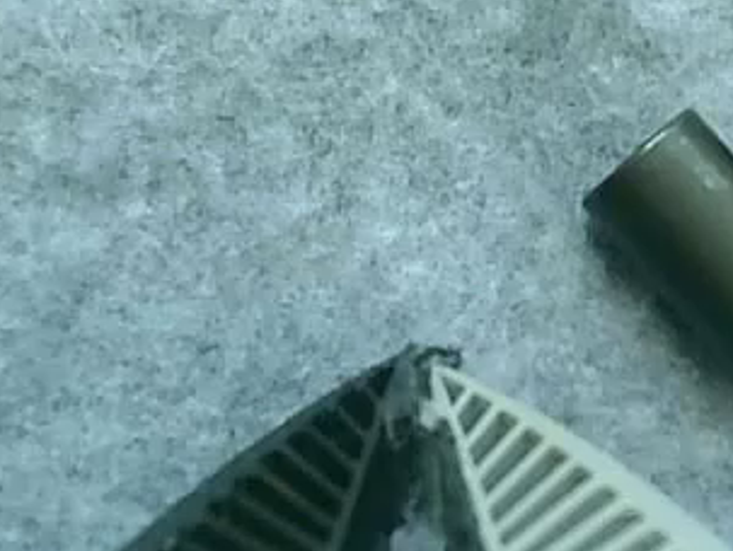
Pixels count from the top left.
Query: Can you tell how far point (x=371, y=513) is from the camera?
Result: 111 millimetres
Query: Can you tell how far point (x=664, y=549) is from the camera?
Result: 94 millimetres
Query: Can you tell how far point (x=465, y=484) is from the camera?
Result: 107 millimetres
